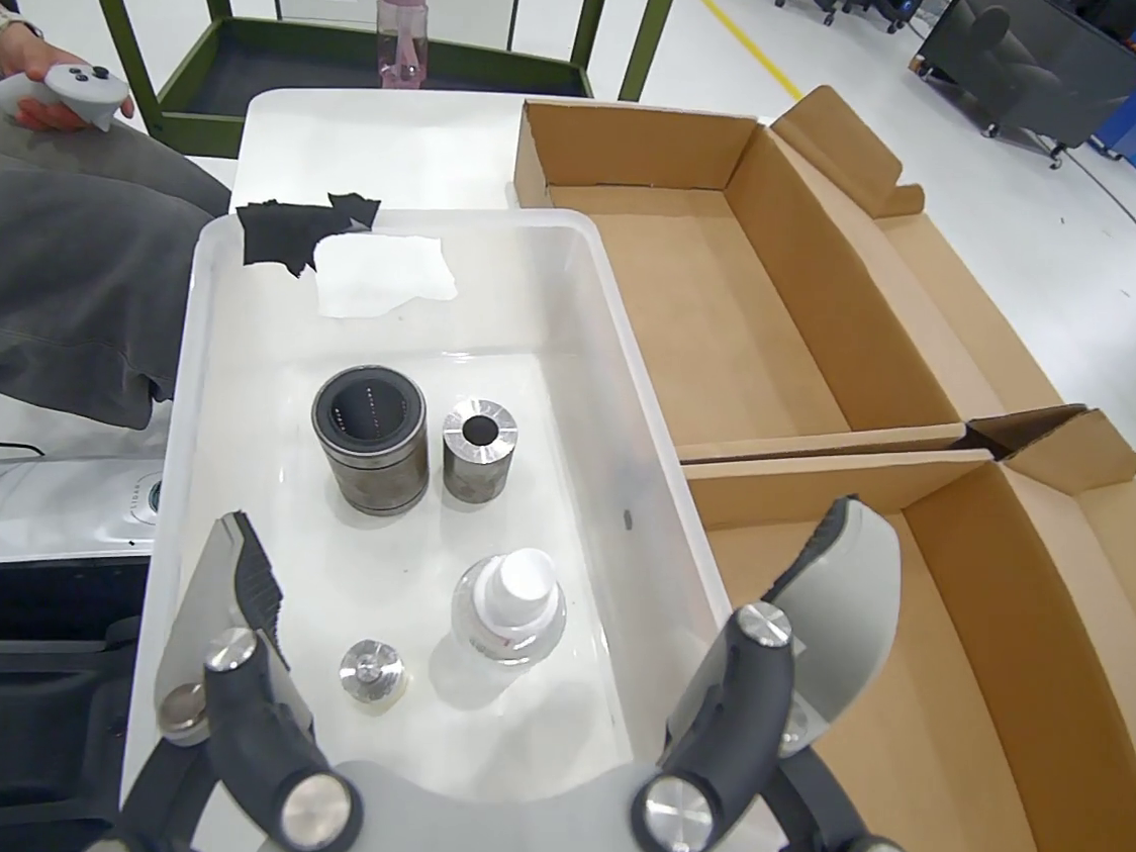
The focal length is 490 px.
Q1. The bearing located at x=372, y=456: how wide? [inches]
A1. 1.8 inches.

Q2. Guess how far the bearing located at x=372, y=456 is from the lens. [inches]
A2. 8.4 inches.

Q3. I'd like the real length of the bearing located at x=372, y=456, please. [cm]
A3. 7.9 centimetres.

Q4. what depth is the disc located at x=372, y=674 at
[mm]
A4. 196 millimetres.

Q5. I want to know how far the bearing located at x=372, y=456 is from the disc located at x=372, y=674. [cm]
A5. 9.2 centimetres.

